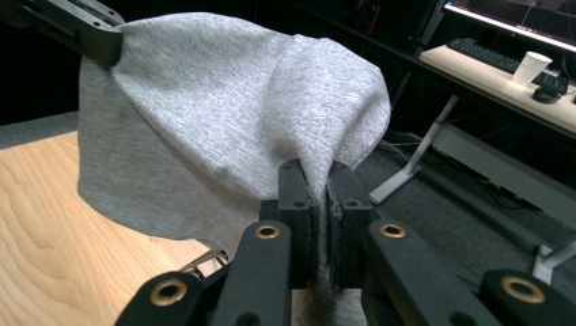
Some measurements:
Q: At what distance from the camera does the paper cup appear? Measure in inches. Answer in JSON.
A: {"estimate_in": 38.3}
